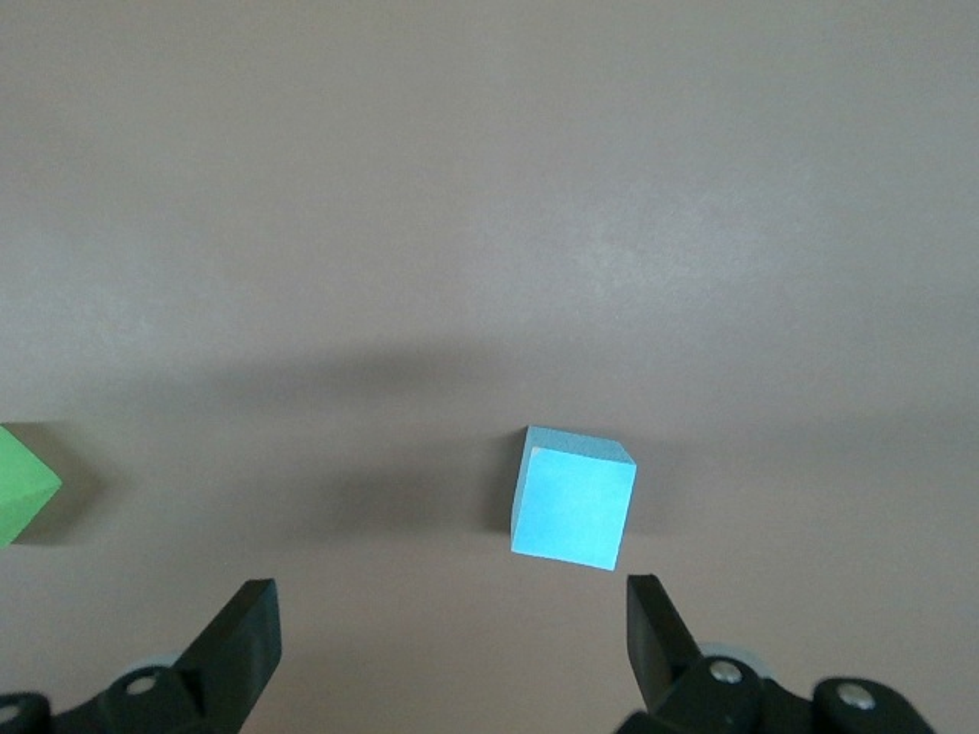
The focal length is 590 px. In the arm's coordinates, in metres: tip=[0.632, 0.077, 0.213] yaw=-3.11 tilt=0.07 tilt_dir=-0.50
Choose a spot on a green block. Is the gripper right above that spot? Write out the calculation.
Green block: pixel (25, 480)
Going straight down, the gripper lands at: (493, 435)
Gap right in the picture ~ -0.298 m
Gap up in the picture ~ -0.025 m
Picture right, in the arm's axes = (cos(yaw), sin(yaw)) = (cos(-3.11), sin(-3.11)) = (-1.000, -0.032)
Picture up, in the arm's axes = (-sin(yaw), cos(yaw)) = (0.032, -1.000)
Move = gap right * picture right + gap up * picture up = -0.298 * (-1.000, -0.032) + (-0.025) * (0.032, -1.000) = (0.297, 0.035) m
New position = tip + move = (0.632, 0.077) + (0.297, 0.035) = (0.929, 0.112) m
Distance to move = sqrt(0.297**2 + 0.035**2) = 0.299 m
Lined up (within 0.02 m)? 0.299 >= 0.02, so no
